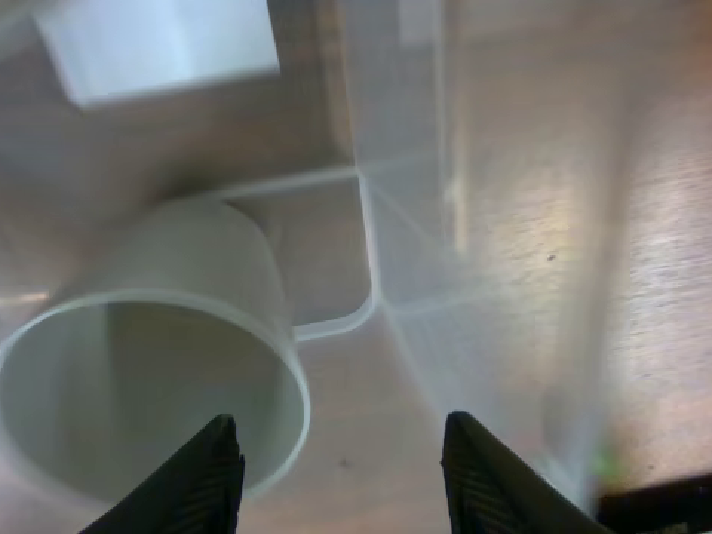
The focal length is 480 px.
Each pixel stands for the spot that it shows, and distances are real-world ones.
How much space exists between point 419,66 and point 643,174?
0.380 ft

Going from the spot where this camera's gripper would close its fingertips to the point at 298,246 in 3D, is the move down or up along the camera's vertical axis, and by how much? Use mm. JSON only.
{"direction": "up", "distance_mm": 42}

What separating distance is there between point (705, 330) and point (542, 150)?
159mm

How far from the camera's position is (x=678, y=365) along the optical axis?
0.922 ft

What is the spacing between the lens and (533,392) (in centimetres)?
27.3

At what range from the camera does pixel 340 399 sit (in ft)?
0.832

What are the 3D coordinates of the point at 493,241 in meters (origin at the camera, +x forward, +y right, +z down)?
(0.221, 0.062, -0.012)

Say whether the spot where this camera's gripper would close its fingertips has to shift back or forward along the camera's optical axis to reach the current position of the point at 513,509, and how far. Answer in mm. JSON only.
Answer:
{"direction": "back", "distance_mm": 35}

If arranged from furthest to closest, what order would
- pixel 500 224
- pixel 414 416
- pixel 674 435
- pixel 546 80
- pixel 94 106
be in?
pixel 674 435, pixel 414 416, pixel 500 224, pixel 546 80, pixel 94 106

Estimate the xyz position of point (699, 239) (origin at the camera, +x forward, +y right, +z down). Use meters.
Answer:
(0.239, 0.169, -0.014)

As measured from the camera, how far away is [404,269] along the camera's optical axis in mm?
221

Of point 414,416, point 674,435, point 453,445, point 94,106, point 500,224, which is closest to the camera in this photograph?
point 453,445

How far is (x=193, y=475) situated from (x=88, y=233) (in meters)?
0.154

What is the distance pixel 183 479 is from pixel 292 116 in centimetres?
14.3

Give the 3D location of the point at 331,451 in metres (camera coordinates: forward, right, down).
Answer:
(0.271, -0.014, 0.104)

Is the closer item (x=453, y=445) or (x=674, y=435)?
(x=453, y=445)

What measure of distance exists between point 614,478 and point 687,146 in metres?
0.228

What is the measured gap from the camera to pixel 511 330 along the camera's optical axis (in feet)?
0.813

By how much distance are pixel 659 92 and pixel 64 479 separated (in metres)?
0.252

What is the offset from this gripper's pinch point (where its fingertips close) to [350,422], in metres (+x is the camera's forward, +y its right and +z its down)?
(0.167, 0.000, 0.051)

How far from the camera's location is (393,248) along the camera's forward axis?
0.215 meters

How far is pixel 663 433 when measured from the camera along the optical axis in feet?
1.017

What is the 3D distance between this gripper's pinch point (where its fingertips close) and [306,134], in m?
0.124

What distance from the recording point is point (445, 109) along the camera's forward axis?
18.9 cm

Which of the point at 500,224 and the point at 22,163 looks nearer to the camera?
the point at 22,163

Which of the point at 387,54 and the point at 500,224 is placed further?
the point at 500,224

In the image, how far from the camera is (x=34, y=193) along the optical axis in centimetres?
18.0
